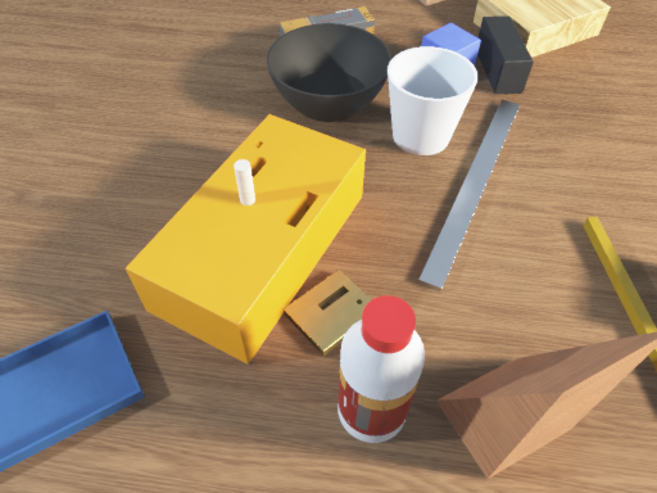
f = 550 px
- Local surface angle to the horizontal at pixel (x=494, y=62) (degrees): 90
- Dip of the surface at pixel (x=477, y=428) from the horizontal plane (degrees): 90
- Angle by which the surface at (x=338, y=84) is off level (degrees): 0
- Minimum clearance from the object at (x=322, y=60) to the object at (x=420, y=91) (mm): 12
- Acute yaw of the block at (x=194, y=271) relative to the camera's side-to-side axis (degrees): 62
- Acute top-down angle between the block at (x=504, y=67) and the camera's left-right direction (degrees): 85
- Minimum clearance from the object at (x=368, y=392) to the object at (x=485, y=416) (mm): 23
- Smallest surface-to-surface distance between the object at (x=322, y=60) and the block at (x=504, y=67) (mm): 126
